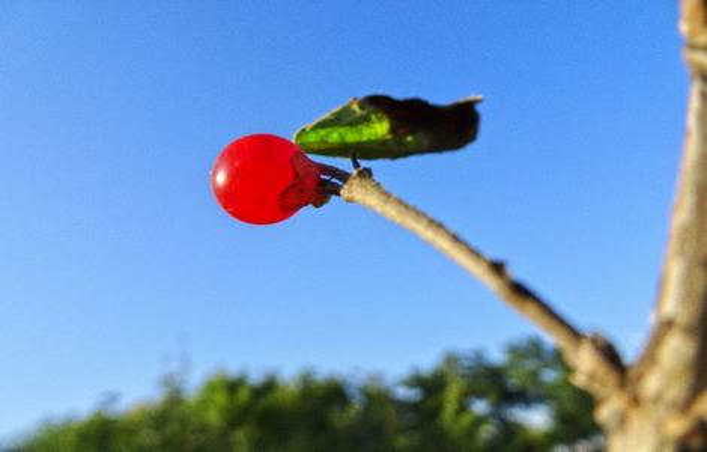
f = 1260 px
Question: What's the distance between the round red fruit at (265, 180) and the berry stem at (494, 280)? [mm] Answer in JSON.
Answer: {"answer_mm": 37}

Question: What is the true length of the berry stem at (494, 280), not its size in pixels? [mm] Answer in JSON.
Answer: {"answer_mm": 25}

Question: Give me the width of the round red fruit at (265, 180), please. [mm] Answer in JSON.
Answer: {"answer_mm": 9}

